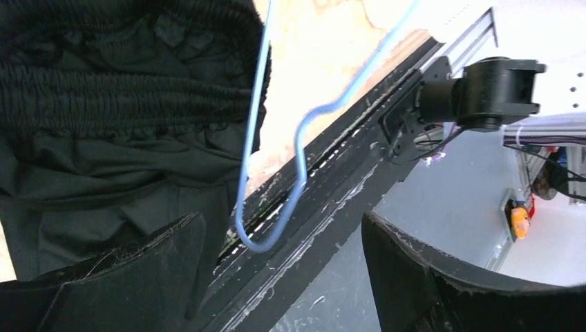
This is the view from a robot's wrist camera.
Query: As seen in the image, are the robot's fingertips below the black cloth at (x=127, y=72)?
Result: Yes.
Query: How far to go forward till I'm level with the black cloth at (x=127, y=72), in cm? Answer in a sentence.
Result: In the gripper's forward direction, the gap from the tips to the black cloth at (x=127, y=72) measures 11 cm.
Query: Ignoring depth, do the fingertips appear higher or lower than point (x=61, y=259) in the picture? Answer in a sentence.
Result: The fingertips are higher in the picture.
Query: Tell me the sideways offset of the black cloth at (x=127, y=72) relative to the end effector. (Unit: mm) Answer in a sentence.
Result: The lateral offset of the black cloth at (x=127, y=72) from the gripper fingertips is 115 mm left.
